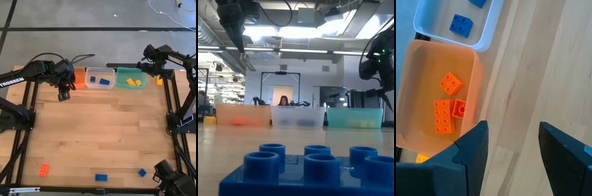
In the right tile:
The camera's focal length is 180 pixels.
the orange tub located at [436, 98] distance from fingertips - 28.7 centimetres
